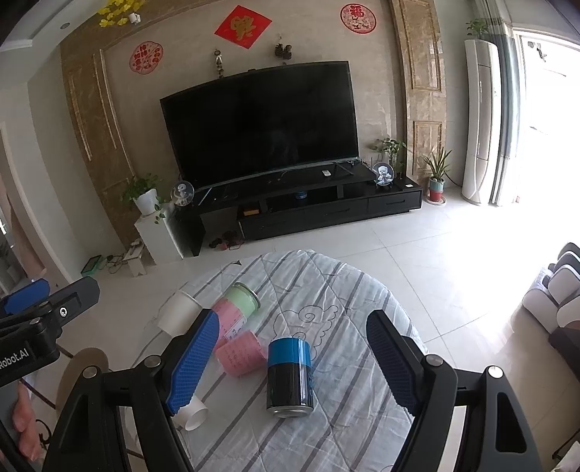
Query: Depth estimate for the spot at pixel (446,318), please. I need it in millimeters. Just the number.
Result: 1041
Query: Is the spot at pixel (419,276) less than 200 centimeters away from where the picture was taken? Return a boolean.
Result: true
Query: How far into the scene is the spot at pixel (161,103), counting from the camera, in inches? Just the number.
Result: 54.3
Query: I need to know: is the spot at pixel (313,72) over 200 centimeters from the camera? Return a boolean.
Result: false
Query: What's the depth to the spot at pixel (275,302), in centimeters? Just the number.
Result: 46.2
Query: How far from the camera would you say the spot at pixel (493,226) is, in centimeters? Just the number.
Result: 158.0
